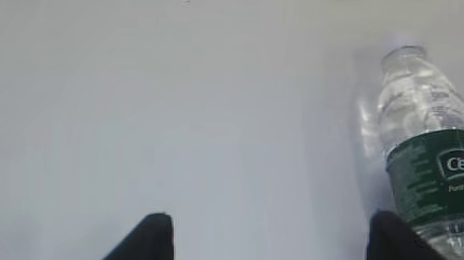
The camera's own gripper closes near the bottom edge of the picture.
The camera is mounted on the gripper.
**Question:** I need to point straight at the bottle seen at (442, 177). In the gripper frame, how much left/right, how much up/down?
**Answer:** Right: 10.7 cm, down: 7.9 cm

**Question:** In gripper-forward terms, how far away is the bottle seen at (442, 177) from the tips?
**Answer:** 18.3 cm

